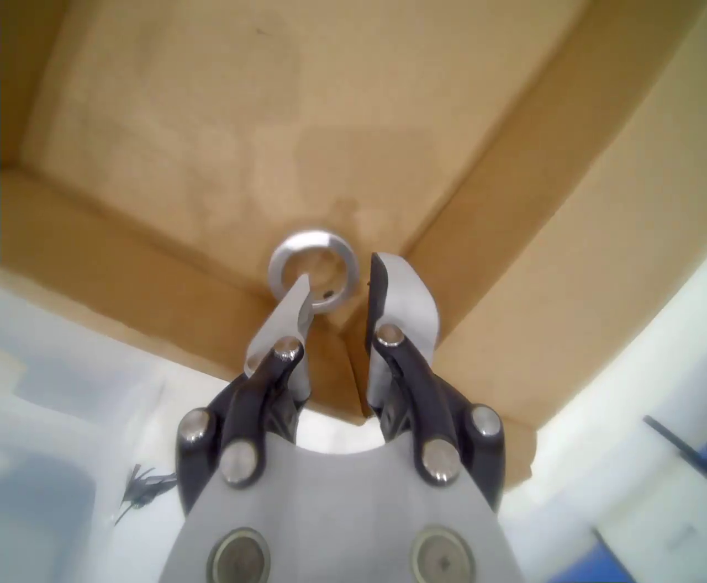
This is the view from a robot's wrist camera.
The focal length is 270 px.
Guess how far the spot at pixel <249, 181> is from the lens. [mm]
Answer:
138
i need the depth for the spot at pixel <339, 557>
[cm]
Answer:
4.5
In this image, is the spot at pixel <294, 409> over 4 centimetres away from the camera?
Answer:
yes
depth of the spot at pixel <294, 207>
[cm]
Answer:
14.6
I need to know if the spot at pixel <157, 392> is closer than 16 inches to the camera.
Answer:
yes
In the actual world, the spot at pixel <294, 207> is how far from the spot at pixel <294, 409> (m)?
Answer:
0.102
